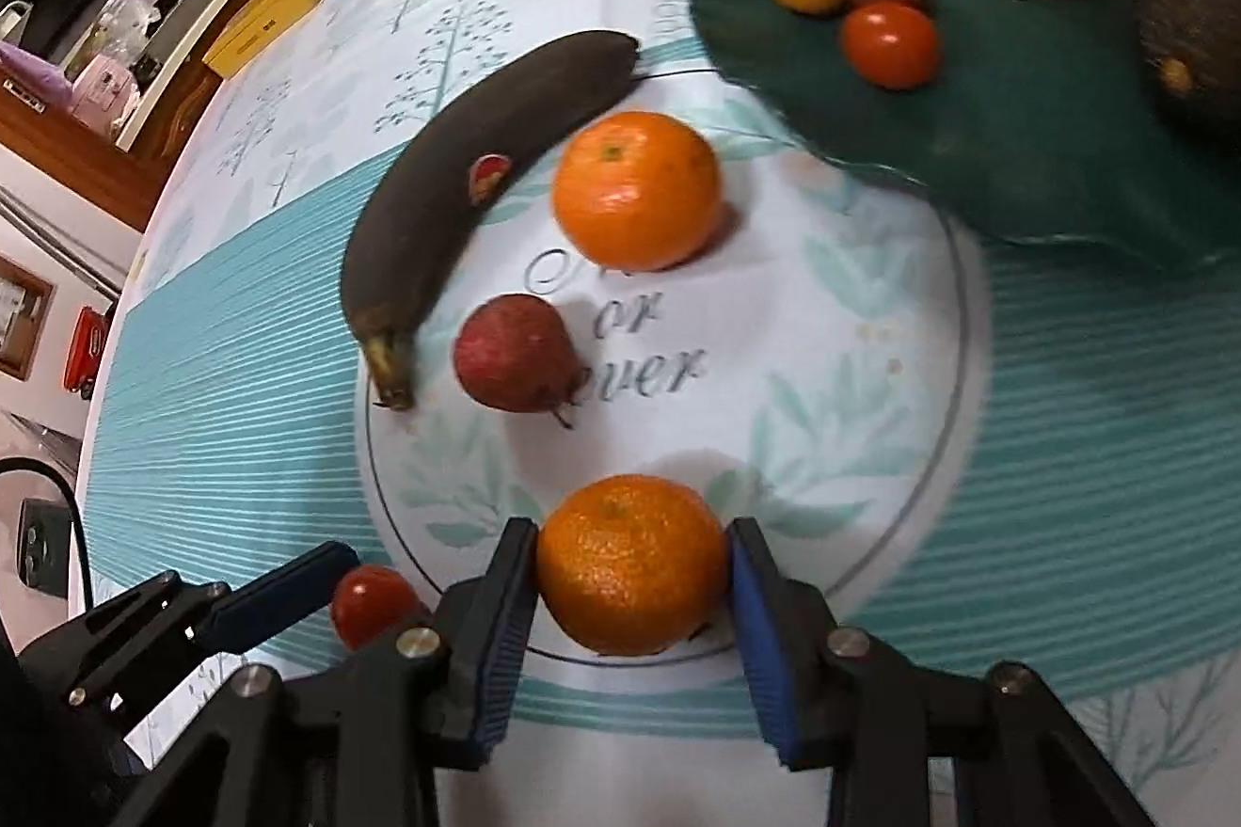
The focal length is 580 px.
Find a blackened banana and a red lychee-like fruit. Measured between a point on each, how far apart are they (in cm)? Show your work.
Blackened banana: at (453, 170), depth ≈ 17.9 cm
Red lychee-like fruit: at (511, 353), depth ≈ 14.0 cm
Gap across the image ≈ 7.2 cm
Depth gap = 17.9 - 14.0 = 3.9 cm
Straight-line distance = √(gap across the image² + depth gap²) = √(7.2² + 3.9²) = 8.2 cm
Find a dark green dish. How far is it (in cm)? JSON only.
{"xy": [1039, 136], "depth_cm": 12.3}
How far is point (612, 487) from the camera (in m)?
0.114
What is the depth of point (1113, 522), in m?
0.094
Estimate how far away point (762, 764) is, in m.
0.108
